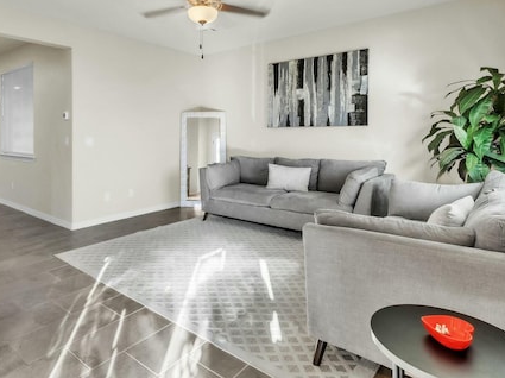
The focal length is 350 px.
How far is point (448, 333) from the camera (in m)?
1.08
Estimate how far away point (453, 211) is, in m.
2.08
